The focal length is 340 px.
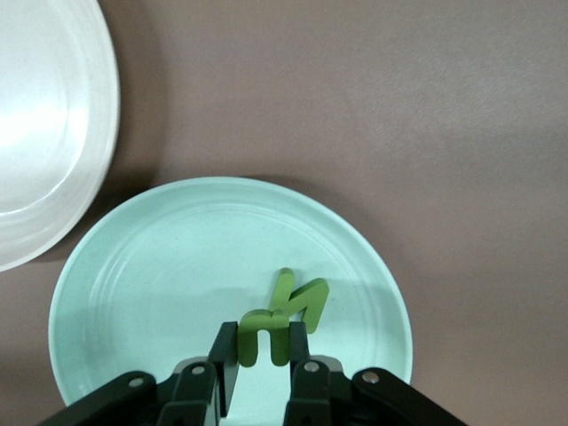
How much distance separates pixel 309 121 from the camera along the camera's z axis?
0.619 ft

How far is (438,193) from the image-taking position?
19.3cm

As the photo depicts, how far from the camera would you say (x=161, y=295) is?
20.9cm

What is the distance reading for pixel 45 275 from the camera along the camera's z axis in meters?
0.21

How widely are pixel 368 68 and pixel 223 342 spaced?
15.3cm

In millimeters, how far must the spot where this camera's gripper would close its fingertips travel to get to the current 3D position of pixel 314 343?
57

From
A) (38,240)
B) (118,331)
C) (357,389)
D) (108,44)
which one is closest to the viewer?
(357,389)

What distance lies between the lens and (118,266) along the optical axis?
201mm

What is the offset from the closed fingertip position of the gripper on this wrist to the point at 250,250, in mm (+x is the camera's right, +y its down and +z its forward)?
(-9, -39, 36)

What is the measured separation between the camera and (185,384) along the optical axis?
4.25 inches

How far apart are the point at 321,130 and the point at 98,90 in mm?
121

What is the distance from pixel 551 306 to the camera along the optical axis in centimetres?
20.2

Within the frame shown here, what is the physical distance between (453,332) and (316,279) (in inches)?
3.63

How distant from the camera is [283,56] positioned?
7.20 inches

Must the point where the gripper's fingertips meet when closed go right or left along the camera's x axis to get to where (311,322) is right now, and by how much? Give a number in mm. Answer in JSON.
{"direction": "right", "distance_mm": 26}

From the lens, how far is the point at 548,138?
0.18 metres

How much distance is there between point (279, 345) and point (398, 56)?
0.514 feet

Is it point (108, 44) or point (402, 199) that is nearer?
point (108, 44)

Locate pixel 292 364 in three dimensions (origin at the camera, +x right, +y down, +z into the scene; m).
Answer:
(0.002, 0.054, 0.123)

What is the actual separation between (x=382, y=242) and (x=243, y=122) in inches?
4.14

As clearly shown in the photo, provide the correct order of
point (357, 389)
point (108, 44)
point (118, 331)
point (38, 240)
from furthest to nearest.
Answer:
point (118, 331), point (38, 240), point (108, 44), point (357, 389)

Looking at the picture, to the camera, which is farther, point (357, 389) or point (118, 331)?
point (118, 331)

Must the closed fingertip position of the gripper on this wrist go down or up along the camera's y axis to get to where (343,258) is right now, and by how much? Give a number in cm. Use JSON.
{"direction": "up", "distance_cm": 3.5}

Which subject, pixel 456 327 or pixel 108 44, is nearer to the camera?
pixel 108 44

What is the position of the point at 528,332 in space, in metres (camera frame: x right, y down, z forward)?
(0.147, 0.072, 0.206)

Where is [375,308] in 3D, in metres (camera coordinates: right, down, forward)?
(0.051, 0.053, 0.194)

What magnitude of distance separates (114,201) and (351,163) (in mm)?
140
